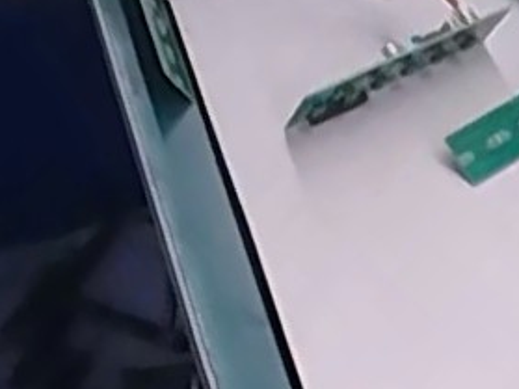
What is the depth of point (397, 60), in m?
0.37
